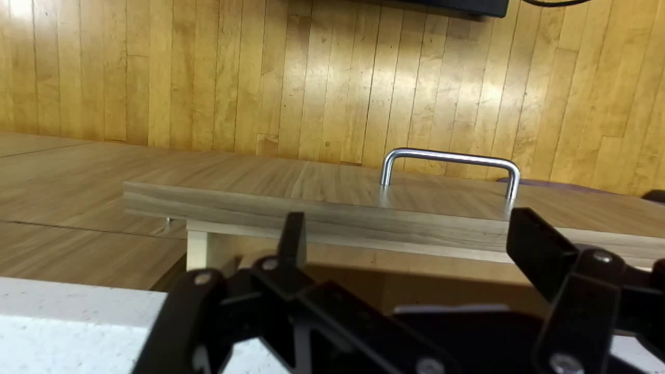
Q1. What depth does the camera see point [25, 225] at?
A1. About 36.1 centimetres.

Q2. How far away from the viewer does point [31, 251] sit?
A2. About 31.1 centimetres.

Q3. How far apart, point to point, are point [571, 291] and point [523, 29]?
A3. About 104.2 centimetres.

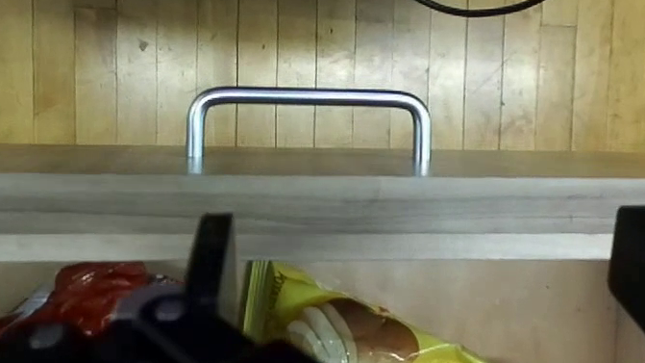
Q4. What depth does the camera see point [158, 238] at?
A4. About 24.2 centimetres.

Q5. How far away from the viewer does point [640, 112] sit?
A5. About 112.7 centimetres.

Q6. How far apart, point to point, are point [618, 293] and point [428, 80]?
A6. About 92.0 centimetres.

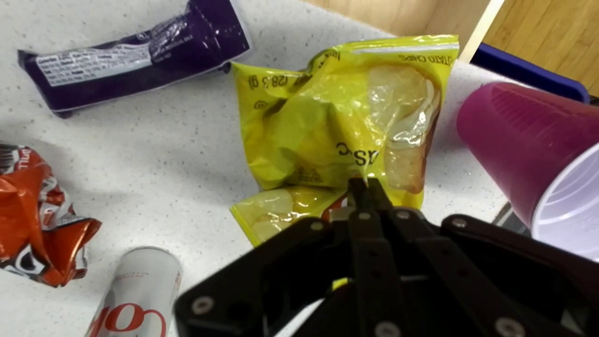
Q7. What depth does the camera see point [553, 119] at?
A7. About 18.9 centimetres.

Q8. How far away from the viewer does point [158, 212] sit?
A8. About 29.1 centimetres.

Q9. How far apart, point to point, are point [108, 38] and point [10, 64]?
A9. About 6.7 centimetres.

